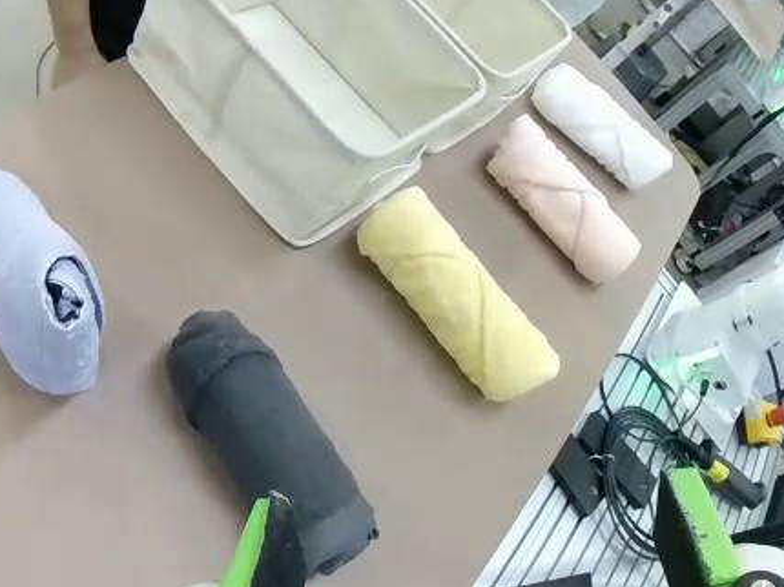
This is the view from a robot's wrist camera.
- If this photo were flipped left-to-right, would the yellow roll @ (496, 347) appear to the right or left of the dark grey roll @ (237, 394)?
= left
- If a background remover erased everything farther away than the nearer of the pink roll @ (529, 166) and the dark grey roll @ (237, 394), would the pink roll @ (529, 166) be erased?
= yes
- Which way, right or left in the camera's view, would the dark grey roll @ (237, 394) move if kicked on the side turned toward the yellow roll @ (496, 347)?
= left
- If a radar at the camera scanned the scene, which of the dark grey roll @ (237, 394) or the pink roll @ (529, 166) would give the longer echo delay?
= the pink roll
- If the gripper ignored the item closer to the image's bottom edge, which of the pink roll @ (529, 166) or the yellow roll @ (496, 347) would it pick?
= the pink roll
